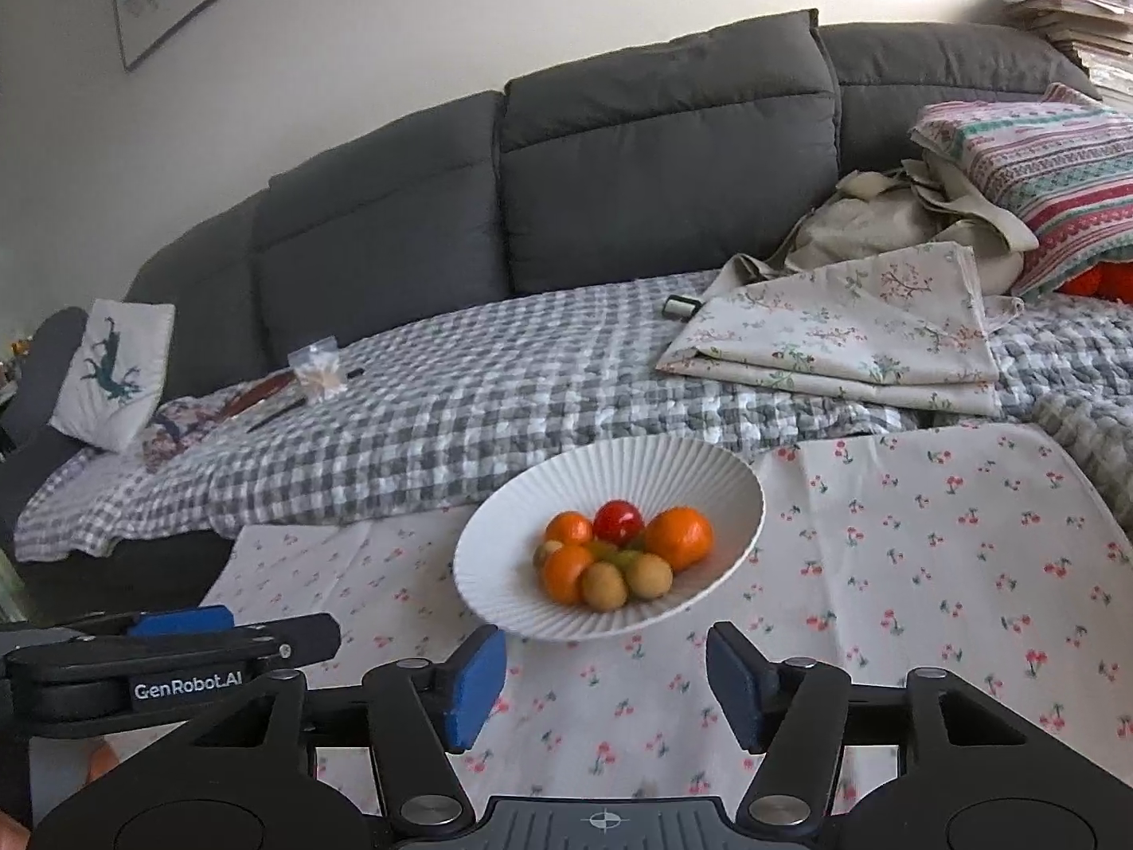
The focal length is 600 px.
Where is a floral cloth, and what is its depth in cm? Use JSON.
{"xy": [891, 329], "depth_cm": 50.7}
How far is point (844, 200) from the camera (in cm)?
69.2
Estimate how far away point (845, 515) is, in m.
0.40
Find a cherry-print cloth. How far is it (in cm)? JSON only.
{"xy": [962, 548], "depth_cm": 32.8}
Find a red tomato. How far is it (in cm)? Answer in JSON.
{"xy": [616, 522], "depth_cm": 40.4}
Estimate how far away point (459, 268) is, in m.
0.97
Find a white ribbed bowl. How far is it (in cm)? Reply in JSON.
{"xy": [661, 472], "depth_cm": 45.5}
